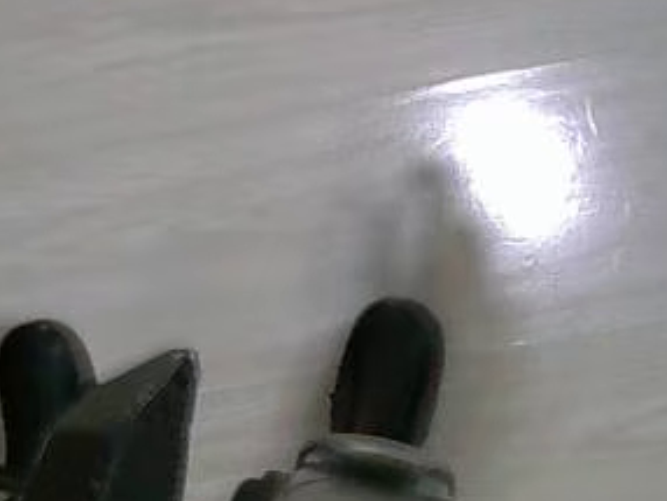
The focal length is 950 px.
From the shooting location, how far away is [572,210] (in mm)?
625

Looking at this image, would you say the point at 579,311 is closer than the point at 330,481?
No

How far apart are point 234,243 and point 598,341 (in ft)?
0.851

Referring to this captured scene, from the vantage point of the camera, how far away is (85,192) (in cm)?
67.3

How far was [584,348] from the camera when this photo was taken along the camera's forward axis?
63.1 centimetres

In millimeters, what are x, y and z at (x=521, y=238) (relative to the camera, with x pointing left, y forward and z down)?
(-128, 631, -8)

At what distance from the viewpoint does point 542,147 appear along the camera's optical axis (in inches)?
24.65

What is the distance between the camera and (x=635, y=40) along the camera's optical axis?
0.612m

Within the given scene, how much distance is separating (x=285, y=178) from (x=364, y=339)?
5.57 inches

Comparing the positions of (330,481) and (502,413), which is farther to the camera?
(502,413)

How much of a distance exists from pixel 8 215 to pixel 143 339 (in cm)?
12.9

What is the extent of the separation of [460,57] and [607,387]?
245 mm

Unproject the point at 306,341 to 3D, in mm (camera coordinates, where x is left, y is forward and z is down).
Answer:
(17, 657, 63)

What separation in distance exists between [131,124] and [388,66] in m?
0.183

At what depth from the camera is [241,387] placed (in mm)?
667

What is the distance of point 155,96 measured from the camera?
0.663 metres

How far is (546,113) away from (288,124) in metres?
0.176

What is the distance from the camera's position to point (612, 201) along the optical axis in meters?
0.623

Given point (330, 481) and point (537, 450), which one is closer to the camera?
point (330, 481)

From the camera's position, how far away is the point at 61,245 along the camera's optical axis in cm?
67.6

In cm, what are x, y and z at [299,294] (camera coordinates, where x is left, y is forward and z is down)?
(2.2, 65.7, 3.1)
